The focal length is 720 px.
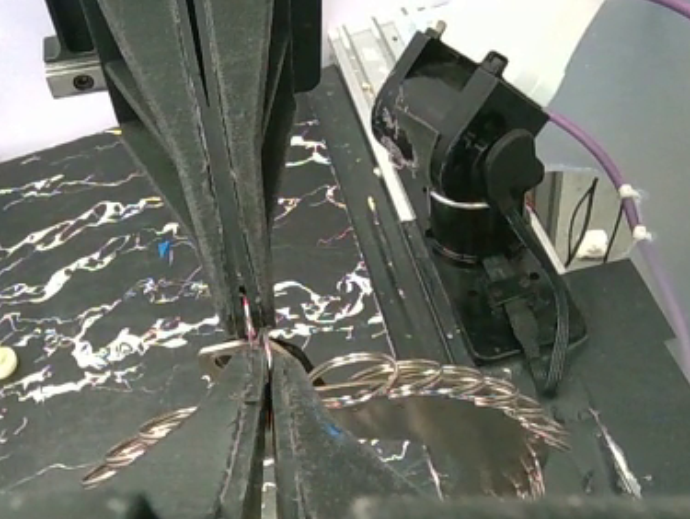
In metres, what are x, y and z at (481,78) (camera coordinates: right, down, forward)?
(0.069, -0.093, 0.382)

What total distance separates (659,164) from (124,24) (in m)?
0.468

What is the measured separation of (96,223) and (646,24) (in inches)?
19.32

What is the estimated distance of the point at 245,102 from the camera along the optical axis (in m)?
0.155

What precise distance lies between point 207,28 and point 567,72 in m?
0.516

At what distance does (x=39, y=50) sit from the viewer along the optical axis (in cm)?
62.2

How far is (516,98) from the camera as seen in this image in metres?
0.390

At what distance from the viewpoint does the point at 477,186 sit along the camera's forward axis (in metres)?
0.411

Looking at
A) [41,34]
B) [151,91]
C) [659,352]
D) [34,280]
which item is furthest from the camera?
[41,34]

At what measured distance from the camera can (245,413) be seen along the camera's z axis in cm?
10.9

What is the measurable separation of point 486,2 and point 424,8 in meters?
0.330

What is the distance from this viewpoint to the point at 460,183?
407mm

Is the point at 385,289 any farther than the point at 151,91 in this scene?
Yes

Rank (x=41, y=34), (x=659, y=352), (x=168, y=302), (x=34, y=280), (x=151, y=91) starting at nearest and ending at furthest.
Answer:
(x=151, y=91)
(x=659, y=352)
(x=168, y=302)
(x=34, y=280)
(x=41, y=34)

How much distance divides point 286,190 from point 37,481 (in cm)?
27.9

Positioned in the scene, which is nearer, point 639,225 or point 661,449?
point 661,449

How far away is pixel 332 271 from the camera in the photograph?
51.1 centimetres

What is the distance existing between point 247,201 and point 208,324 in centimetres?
35.1

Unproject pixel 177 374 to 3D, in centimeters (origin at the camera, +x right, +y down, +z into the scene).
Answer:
(-11.2, 7.7, 47.3)

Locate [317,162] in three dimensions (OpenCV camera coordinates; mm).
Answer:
(-23, -78, 587)

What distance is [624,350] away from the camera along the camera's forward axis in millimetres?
438

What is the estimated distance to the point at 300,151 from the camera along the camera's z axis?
59.9cm

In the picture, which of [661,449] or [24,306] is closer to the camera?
[661,449]
